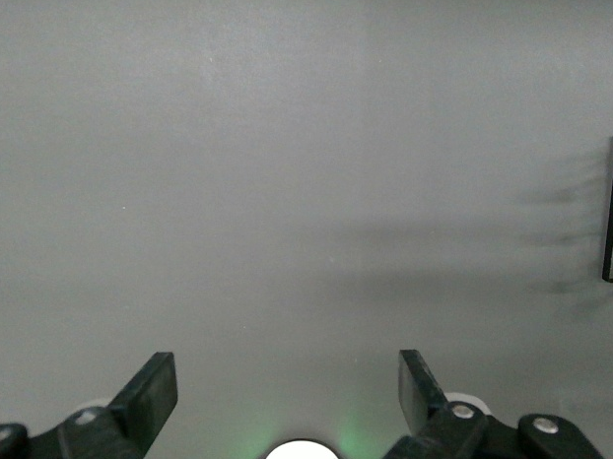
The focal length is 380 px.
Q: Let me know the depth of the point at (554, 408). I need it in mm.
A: 646 millimetres
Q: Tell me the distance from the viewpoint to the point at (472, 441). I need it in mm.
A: 92 millimetres
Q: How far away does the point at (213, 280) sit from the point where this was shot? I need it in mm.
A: 606 millimetres
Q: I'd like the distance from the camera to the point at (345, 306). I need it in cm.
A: 61.0 centimetres
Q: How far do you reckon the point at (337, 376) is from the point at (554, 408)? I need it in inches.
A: 15.0 inches
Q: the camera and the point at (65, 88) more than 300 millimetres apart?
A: yes
